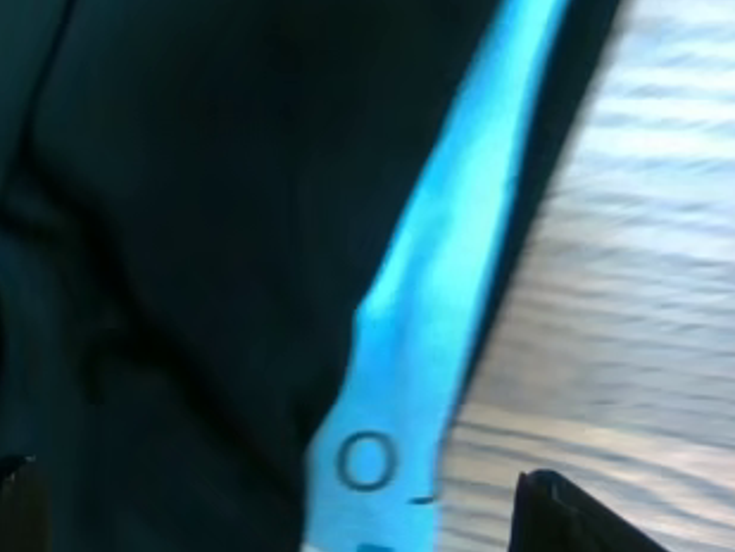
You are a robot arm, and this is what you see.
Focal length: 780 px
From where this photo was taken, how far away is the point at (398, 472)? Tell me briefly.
Close to 6.9 in.

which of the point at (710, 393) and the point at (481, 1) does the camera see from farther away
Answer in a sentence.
The point at (710, 393) is further.

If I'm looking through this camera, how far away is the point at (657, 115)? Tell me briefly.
Roughly 6.6 in.

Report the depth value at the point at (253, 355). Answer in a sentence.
It's 6.4 in away.

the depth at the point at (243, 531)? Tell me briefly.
6.6 in.

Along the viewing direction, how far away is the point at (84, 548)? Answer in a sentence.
It's roughly 6.5 in from the lens.

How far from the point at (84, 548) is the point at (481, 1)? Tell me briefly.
roughly 5.6 in

